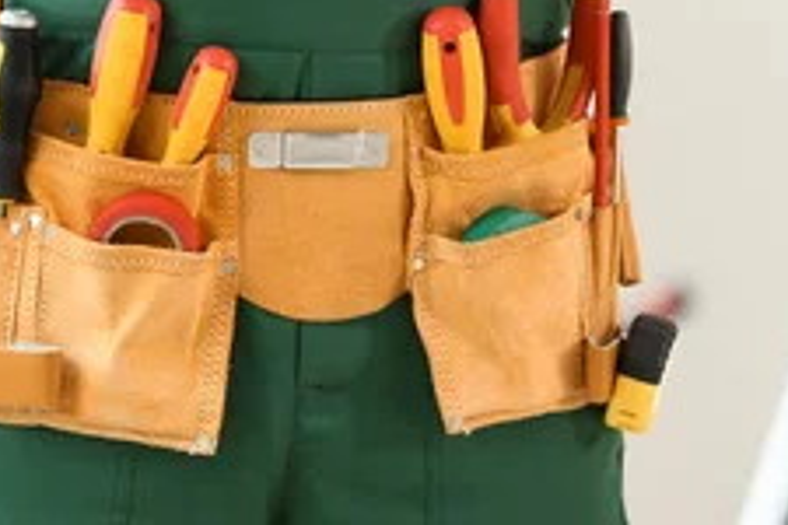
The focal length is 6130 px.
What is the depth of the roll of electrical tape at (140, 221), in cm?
345.9
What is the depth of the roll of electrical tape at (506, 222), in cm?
352.8
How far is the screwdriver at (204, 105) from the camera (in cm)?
345.2
